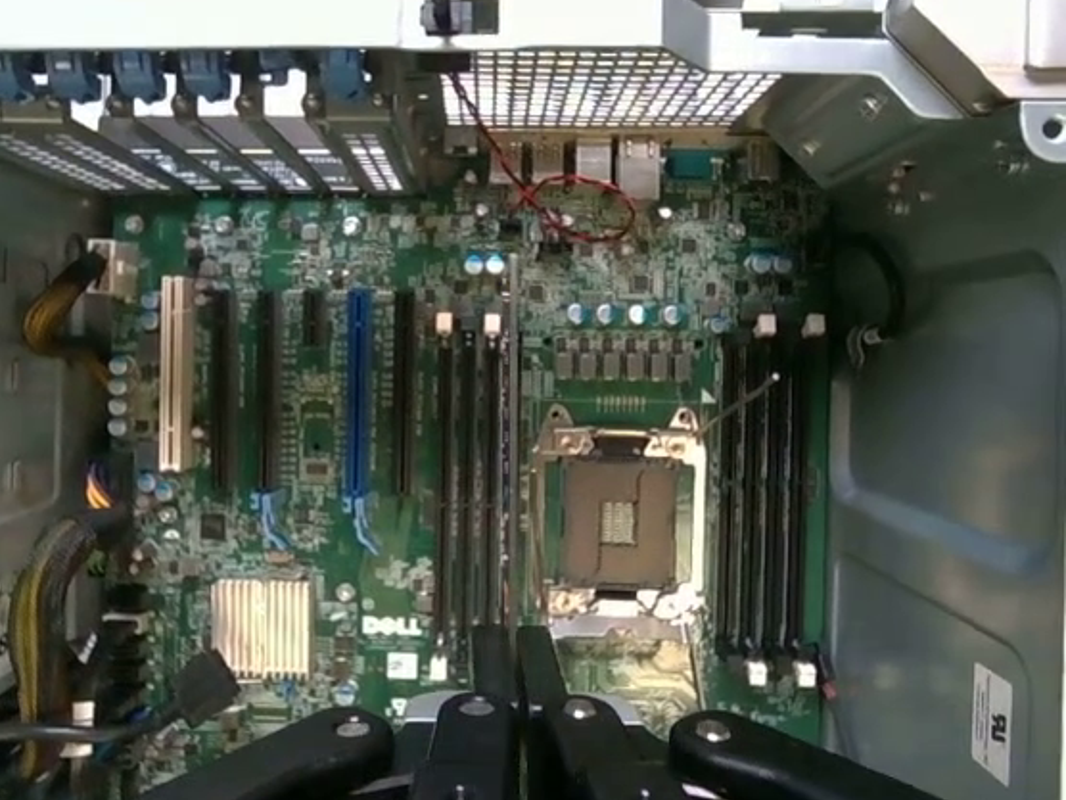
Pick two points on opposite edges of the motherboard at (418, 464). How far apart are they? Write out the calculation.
True size ~ 30.7 cm
Edges: (136, 484), (825, 437)
Size in pixels = sqrt((825 - 136)**2 + (484 - 437)**2) = 691 px
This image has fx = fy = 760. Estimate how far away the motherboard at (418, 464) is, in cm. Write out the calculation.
Depth = focal length * true size / size in pixels = 760 * 30.7 / 691 = 33.8 cm
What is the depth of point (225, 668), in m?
0.30
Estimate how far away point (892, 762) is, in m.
0.28
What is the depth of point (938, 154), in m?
0.23
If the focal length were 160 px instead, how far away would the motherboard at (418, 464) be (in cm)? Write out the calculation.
Depth = focal length * true size / size in pixels = 160 * 30.7 / 691 = 7.1 cm
